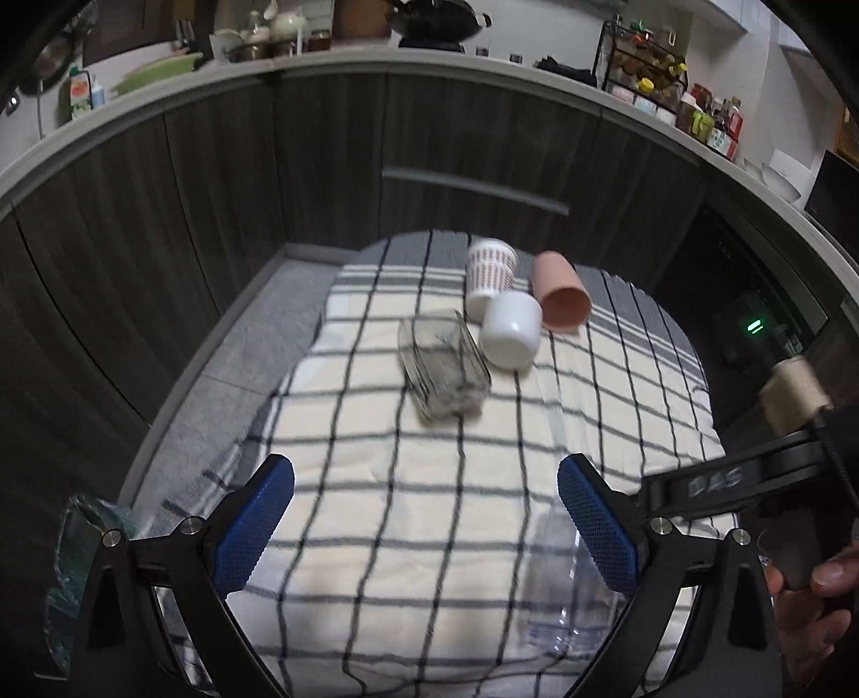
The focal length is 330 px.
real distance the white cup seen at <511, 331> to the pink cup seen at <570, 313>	14.1 cm
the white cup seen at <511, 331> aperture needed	6.5 cm
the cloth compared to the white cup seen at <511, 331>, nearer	the cloth
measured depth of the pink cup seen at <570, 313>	41.3 cm
